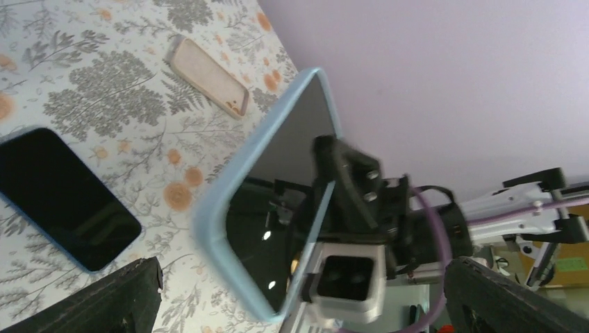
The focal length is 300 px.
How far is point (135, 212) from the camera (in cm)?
35.2
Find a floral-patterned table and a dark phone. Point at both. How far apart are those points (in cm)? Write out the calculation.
Floral-patterned table: at (104, 91), depth ≈ 36.4 cm
Dark phone: at (65, 198), depth ≈ 29.3 cm
Gap across the image ≈ 12.4 cm
Depth gap = 36.4 - 29.3 = 7.1 cm
Distance = √(gap across the image² + depth gap²) = √(12.4² + 7.1²) = 14.3 cm
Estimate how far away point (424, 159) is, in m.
0.866
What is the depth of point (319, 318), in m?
0.225
